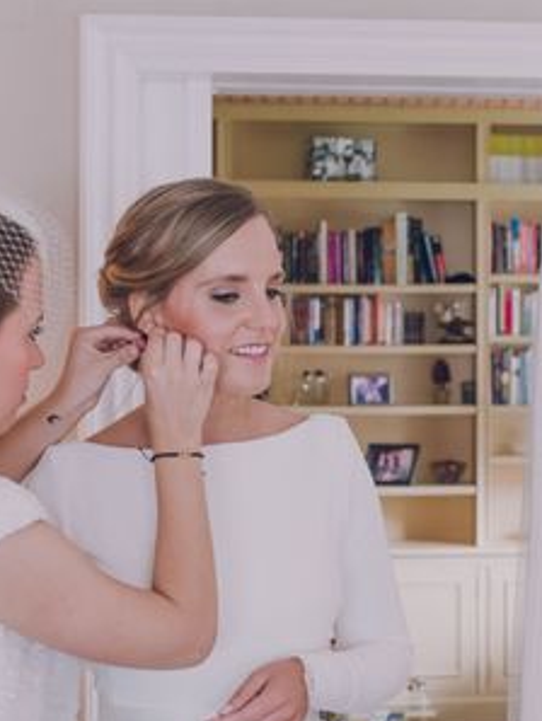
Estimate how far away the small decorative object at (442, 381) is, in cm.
646.5
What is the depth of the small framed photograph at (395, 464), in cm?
634.4
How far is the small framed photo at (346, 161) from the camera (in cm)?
632.8
